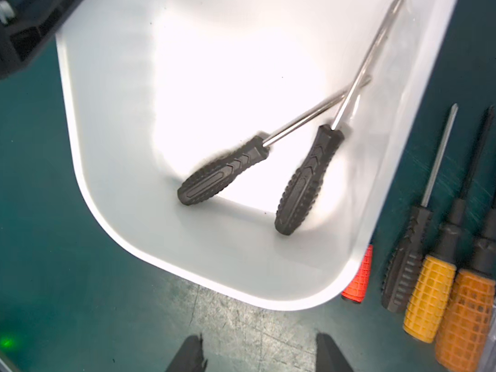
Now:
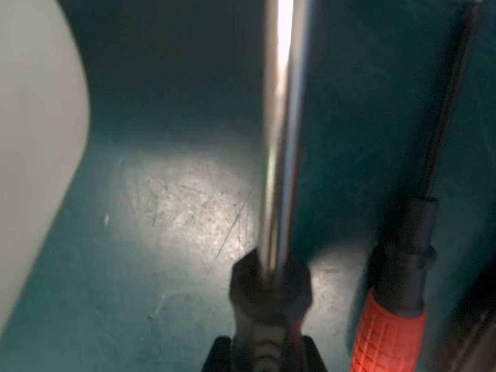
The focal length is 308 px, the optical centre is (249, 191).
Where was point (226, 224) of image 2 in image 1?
hidden
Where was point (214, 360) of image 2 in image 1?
on the gripper
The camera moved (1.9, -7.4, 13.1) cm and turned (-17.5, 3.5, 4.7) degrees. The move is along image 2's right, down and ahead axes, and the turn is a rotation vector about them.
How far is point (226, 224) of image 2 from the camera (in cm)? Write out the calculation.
Match in image 1: hidden, so can't triangulate
Estimated depth ≈ 11.1 cm
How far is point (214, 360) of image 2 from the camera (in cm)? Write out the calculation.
Match in image 1: it moves with the camera, so can't triangulate
Estimated depth ≈ 8.2 cm
